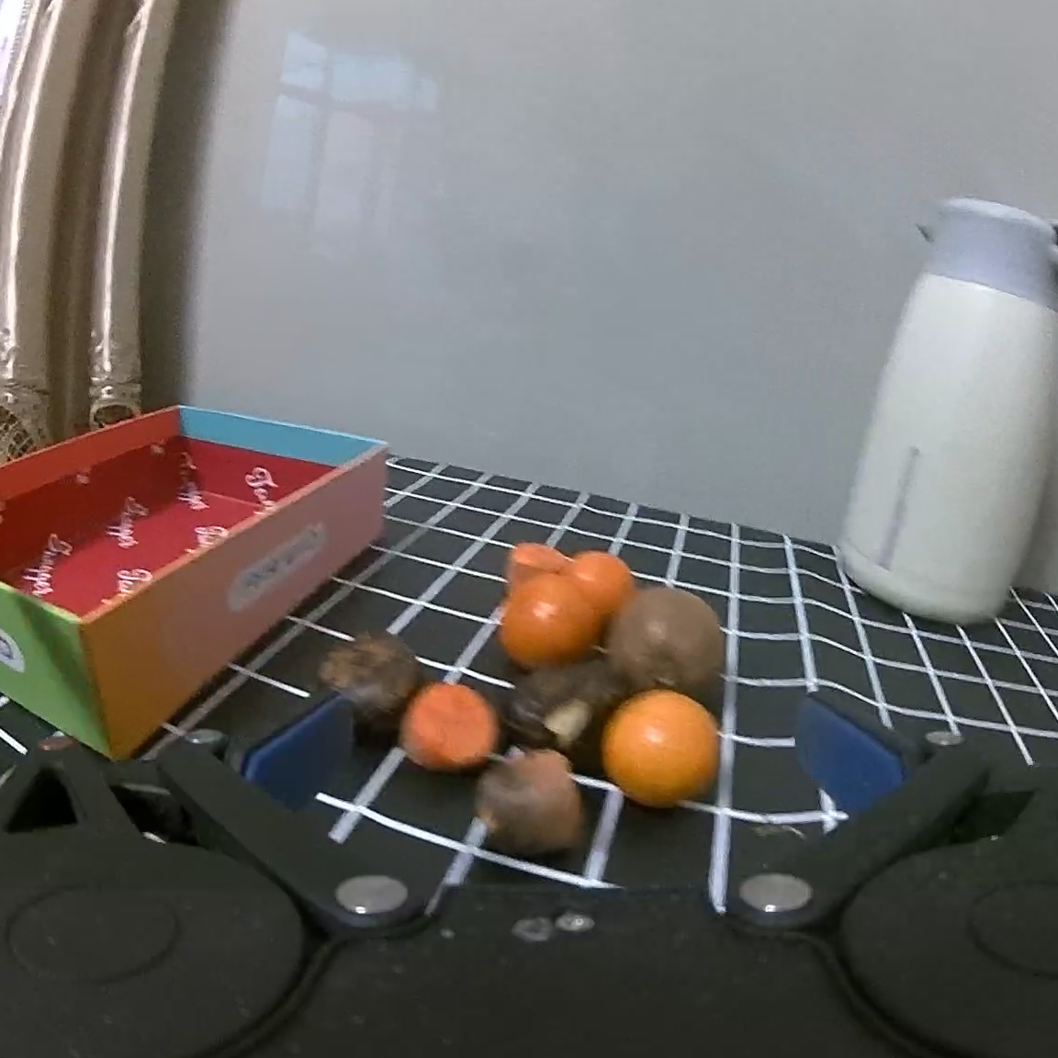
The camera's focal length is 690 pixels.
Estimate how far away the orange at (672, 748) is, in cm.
23.0
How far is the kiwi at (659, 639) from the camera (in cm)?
28.3
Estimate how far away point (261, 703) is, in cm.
24.3
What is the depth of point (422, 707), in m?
0.23
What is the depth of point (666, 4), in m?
0.43
